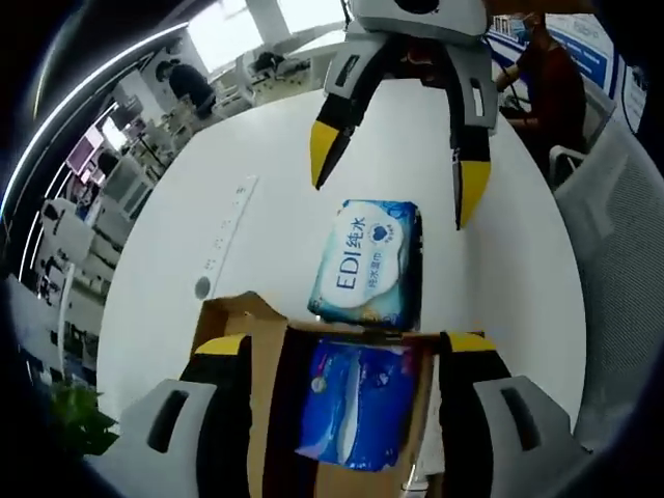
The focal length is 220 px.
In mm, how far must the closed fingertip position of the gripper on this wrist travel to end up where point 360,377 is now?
71

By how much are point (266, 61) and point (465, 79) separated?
4.479 metres

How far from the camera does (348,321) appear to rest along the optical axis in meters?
0.200

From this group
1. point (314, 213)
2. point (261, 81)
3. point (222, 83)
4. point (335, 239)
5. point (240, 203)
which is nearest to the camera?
point (335, 239)

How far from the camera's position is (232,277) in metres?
0.310

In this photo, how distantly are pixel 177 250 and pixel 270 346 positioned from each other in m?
0.374

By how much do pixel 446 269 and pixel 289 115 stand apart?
57.3 centimetres

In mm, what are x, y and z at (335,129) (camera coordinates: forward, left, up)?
(131, 4, 73)

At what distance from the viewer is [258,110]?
66.2 cm

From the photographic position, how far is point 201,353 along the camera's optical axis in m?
0.073

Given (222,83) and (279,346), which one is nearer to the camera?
(279,346)

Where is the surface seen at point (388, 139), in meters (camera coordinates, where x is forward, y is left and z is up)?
(0.387, -0.091, 0.195)

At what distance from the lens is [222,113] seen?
1767mm

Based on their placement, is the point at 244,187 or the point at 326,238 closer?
the point at 326,238

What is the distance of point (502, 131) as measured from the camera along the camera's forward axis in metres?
0.340

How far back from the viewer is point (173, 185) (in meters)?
0.564

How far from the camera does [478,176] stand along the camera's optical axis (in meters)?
0.111

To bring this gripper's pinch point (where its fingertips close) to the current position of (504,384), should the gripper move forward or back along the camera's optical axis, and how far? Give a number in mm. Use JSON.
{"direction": "back", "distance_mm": 74}

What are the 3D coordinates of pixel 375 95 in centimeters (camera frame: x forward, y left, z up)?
(50.7, -9.3, 39.8)

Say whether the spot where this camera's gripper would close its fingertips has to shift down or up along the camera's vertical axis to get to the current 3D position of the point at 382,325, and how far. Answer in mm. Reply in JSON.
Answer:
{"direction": "down", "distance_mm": 27}

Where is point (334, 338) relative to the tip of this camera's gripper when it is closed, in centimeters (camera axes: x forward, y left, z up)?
(5.5, 0.3, -3.5)

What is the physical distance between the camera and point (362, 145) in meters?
0.394

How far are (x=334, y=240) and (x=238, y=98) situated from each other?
2156 millimetres

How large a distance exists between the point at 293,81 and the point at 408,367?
415.3 centimetres

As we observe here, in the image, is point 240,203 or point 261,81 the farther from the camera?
point 261,81

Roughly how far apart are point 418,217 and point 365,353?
190mm

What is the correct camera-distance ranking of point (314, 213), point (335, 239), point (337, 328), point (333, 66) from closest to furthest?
point (333, 66)
point (337, 328)
point (335, 239)
point (314, 213)
